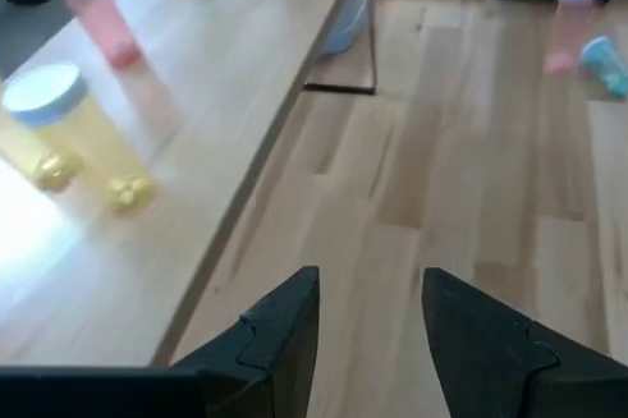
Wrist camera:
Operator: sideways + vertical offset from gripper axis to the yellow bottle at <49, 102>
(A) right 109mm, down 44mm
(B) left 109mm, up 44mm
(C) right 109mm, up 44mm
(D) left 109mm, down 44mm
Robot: B
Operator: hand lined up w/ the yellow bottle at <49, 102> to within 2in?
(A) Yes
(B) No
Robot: B
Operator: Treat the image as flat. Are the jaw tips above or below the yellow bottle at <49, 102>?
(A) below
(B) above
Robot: A
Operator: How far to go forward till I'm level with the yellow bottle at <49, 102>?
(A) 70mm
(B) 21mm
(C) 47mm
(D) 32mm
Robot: C
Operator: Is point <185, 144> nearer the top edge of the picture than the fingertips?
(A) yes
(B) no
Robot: A
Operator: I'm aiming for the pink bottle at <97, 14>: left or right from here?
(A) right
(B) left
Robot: B
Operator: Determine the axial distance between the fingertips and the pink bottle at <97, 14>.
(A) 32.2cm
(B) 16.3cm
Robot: B
